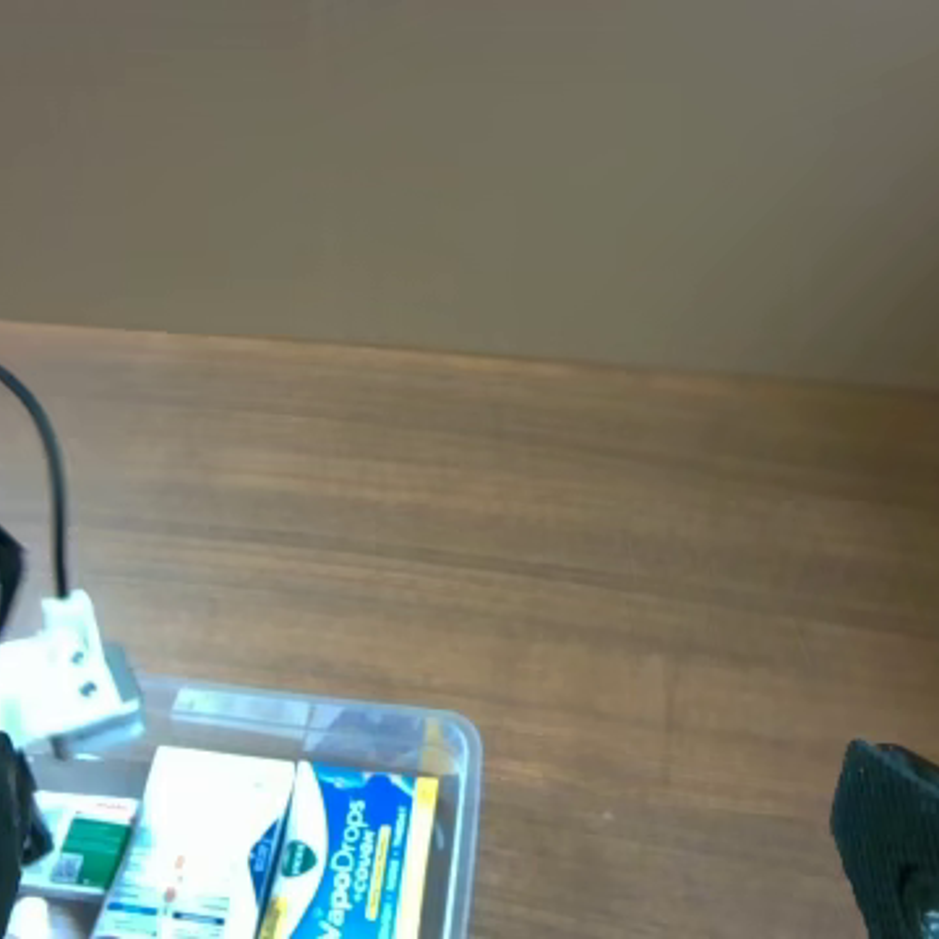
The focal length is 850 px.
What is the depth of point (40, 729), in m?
0.366
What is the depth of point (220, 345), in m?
0.782
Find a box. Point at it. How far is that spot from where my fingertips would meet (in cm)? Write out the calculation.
Where the fingertips would meet: pixel (449, 777), depth ≈ 9.5 cm
Box: pixel (363, 812), depth ≈ 45.8 cm
Ahead = object depth − fingertip depth = 45.8 − 9.5 = 36.3 cm
Right of the fingertips ≈ -4.7 cm
Down from the fingertips ≈ 15.3 cm
Total distance = √(ahead² + right² + down²) = √(36.3² + (-4.7)² + 15.3²) = 39.7 cm
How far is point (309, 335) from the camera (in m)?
0.777
